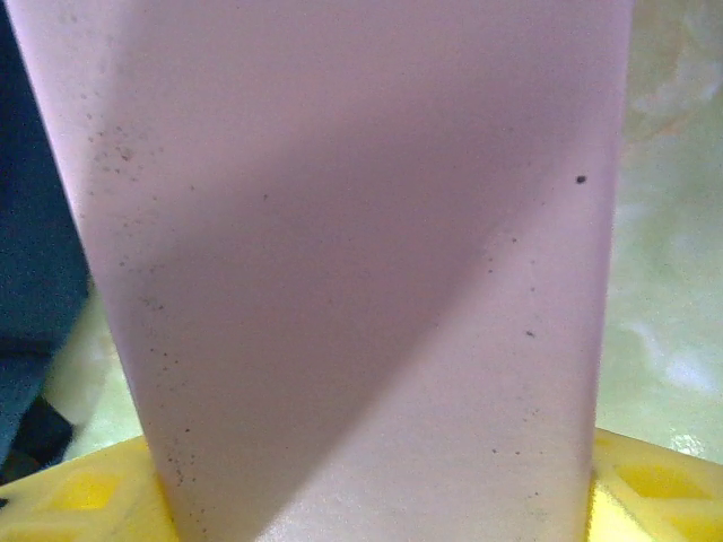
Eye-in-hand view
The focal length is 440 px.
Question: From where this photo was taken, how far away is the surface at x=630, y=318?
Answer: About 11.8 cm.

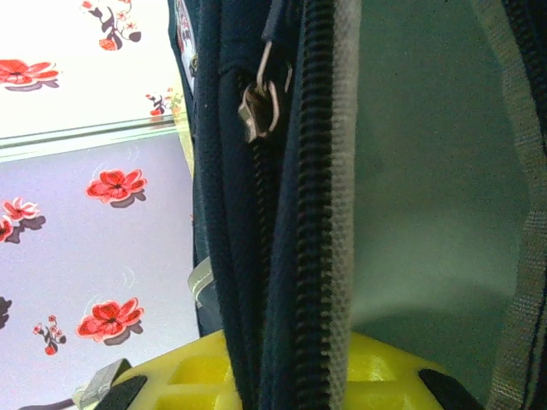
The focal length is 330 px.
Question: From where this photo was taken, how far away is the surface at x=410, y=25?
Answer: About 9.3 cm.

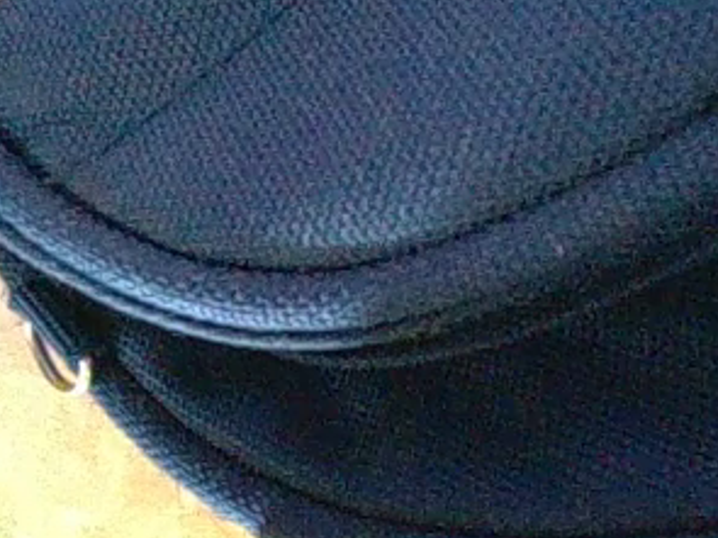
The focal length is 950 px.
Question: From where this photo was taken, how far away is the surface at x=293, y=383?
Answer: About 8.8 cm.

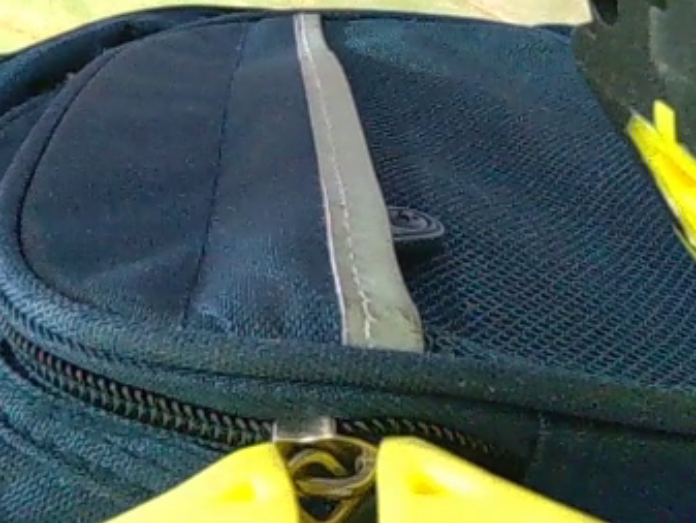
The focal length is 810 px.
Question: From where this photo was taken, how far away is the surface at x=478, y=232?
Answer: About 13.5 cm.

